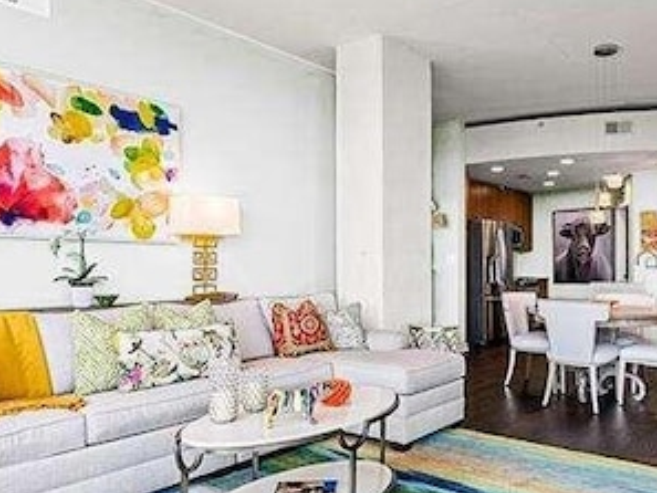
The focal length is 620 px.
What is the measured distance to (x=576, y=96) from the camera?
6.35 m

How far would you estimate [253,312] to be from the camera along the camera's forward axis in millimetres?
4394

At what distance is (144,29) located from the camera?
437 centimetres

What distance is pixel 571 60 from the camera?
5.24m

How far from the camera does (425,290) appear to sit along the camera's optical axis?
5267 mm

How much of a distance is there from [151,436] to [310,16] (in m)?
3.00

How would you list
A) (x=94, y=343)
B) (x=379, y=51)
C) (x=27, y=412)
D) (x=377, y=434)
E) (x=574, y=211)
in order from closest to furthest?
(x=27, y=412), (x=94, y=343), (x=377, y=434), (x=379, y=51), (x=574, y=211)

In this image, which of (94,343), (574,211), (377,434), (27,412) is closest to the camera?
(27,412)

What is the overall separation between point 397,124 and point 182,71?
163 centimetres

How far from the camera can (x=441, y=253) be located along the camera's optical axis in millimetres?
7739

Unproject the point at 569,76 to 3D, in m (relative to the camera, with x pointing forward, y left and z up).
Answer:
(5.68, -2.30, 1.60)

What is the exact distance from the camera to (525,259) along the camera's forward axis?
396 inches

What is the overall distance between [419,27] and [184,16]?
66.0 inches

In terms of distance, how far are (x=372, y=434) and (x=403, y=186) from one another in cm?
202

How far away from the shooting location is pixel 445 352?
4.31 meters

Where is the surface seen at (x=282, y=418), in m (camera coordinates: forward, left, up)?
(2.59, 0.18, -0.72)

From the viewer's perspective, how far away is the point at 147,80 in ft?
14.3

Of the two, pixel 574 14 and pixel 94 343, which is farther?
pixel 574 14

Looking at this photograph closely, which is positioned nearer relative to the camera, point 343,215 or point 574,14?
point 574,14

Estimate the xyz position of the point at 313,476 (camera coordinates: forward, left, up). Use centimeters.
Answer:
(300, 6, -112)

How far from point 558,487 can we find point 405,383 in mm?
1080

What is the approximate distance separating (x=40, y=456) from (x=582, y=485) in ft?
8.15

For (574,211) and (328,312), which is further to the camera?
(574,211)
